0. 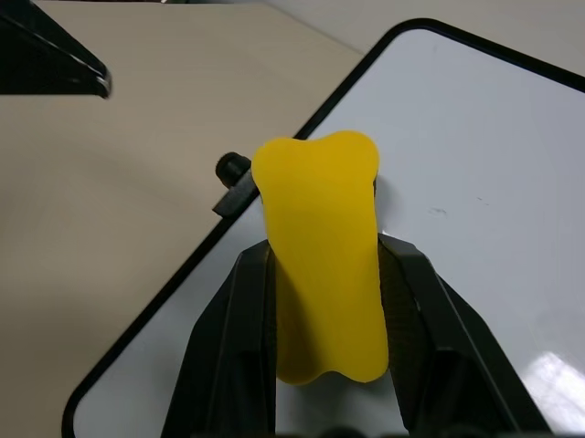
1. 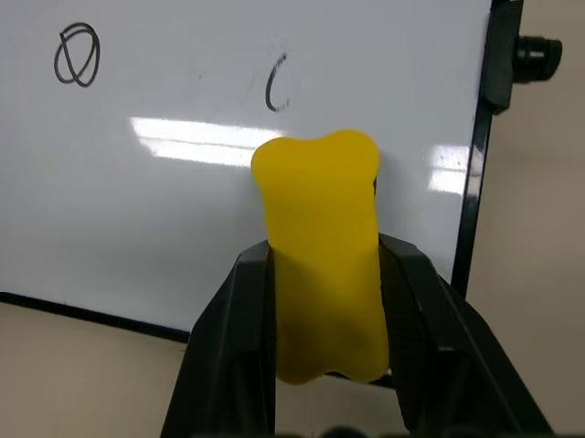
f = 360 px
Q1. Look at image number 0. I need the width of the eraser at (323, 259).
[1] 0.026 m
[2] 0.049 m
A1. [1] 0.026 m

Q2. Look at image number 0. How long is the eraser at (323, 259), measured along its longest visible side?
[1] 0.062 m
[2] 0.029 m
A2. [1] 0.062 m

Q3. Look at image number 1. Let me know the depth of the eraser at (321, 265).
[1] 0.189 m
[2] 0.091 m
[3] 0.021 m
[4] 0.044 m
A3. [2] 0.091 m

